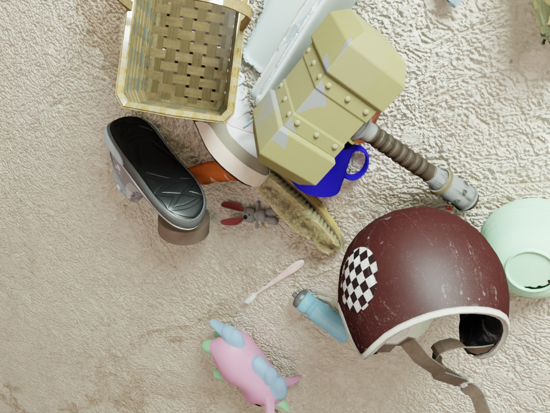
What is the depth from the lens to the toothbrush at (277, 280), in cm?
100.4
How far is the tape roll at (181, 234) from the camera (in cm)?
97.1
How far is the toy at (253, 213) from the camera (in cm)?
93.8
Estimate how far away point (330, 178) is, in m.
0.758
